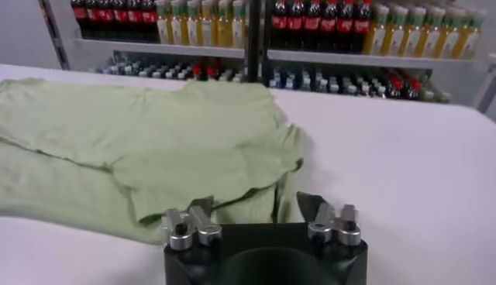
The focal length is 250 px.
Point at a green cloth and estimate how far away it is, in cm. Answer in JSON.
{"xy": [163, 149], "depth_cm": 34.2}
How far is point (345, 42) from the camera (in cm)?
114.5
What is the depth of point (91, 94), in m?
0.481
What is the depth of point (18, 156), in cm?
31.7
